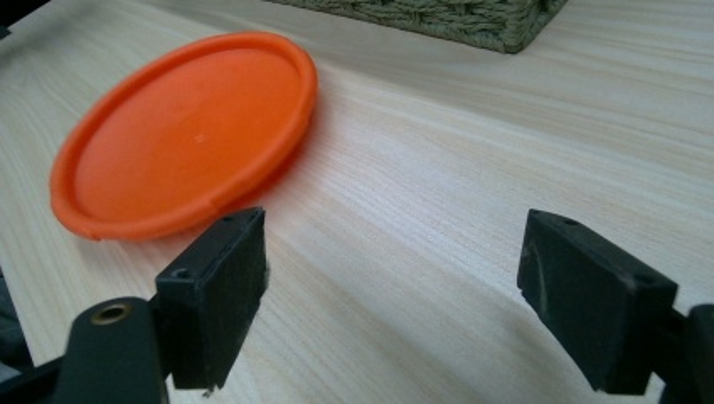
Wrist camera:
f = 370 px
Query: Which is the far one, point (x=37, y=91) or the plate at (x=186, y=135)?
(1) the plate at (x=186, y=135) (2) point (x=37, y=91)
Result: (2)
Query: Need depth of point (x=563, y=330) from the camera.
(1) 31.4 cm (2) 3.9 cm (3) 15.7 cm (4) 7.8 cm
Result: (4)
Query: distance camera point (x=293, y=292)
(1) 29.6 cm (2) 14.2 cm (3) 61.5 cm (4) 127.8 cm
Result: (2)
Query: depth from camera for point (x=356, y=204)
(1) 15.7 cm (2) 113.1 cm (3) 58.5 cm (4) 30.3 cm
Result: (1)
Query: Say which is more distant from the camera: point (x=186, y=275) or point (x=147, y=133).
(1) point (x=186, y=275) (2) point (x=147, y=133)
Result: (2)
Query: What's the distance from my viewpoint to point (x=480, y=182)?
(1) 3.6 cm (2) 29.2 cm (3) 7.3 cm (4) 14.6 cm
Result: (4)
